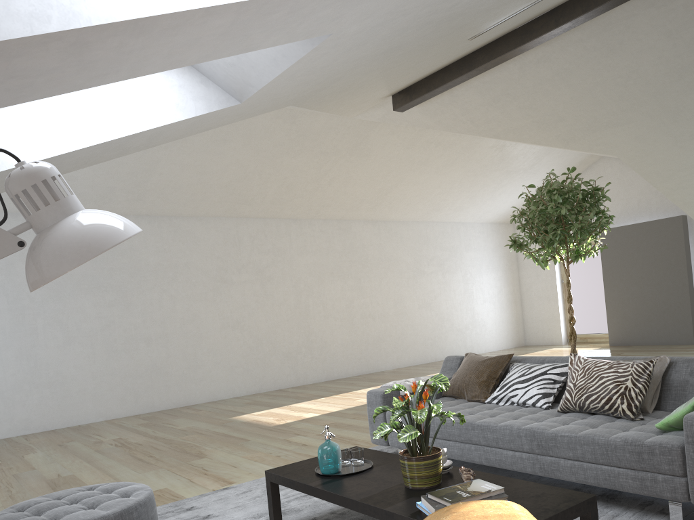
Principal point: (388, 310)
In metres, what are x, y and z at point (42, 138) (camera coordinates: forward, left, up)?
(3.05, 1.75, 0.87)

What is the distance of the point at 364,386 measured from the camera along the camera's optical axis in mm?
9029

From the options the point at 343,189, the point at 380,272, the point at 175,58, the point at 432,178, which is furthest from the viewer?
the point at 380,272

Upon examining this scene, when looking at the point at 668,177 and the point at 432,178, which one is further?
the point at 432,178

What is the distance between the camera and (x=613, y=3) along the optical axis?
5.00 m

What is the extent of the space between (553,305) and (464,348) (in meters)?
2.23

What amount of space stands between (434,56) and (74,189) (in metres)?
4.89

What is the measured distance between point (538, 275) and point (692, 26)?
8033 millimetres

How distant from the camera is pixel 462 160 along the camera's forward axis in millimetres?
10026

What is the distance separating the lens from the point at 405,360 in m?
11.3

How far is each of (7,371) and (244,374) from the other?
313cm

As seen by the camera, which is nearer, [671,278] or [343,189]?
[343,189]

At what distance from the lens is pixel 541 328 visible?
1319cm

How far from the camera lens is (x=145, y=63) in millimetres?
2202

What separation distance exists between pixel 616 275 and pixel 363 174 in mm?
5299

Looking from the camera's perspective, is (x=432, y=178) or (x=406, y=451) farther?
(x=432, y=178)

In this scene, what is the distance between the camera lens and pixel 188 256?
29.1 ft

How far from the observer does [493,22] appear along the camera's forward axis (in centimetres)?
471

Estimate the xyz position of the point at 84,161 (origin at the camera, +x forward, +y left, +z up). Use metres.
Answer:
(3.52, 1.78, 0.87)

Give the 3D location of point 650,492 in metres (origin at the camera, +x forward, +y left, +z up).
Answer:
(2.75, -1.20, -0.84)

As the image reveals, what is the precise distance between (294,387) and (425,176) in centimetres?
413

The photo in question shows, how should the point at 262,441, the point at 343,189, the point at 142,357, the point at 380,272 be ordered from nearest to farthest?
the point at 262,441
the point at 142,357
the point at 343,189
the point at 380,272

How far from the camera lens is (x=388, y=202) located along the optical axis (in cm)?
1059
